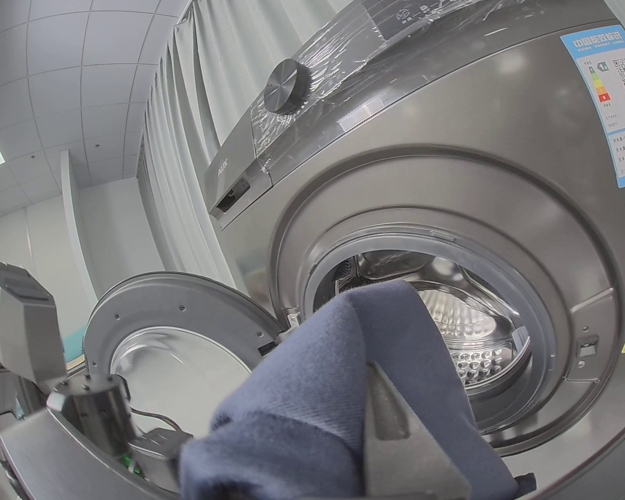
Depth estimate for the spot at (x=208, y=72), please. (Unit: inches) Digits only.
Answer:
43.3
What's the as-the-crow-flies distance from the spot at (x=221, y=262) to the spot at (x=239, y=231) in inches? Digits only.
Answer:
44.2
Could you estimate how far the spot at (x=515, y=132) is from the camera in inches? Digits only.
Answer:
3.6
